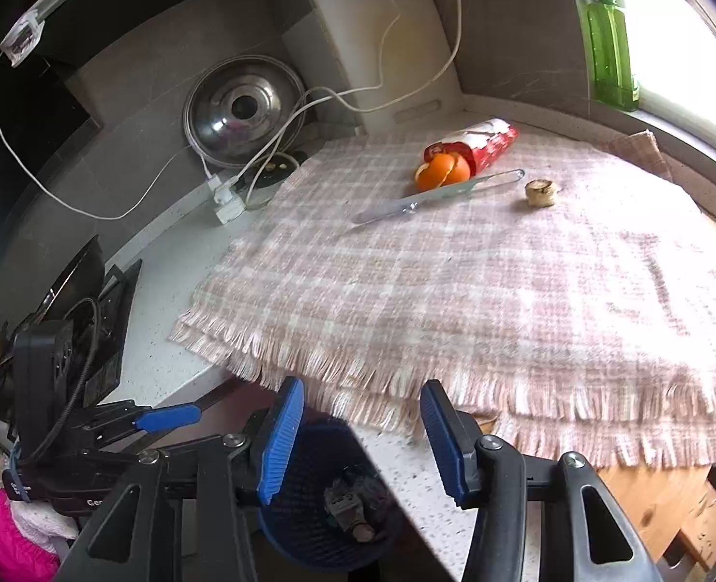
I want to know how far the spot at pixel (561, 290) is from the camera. 19.1 cm
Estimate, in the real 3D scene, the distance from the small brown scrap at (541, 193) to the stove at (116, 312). 69.2 cm
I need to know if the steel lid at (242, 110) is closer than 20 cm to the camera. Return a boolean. False
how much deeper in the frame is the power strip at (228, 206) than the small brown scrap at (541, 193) 24.8 cm
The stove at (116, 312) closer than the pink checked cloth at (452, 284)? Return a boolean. False
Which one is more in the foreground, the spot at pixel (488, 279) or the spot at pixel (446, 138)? The spot at pixel (488, 279)
